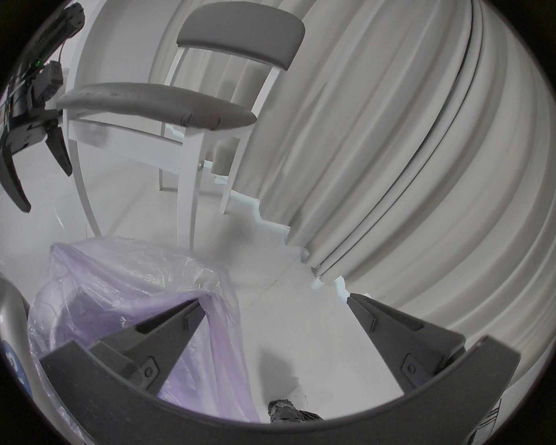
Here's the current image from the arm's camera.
- more distant of point column 273, row 84 / point column 169, row 157: Point column 273, row 84.
- nearer to lens (point column 312, row 224 / point column 303, row 321): Point column 303, row 321.
- point column 280, row 286 ↔ point column 289, row 88 distance: 786 mm.
- point column 289, row 88 camera distance: 493 mm.
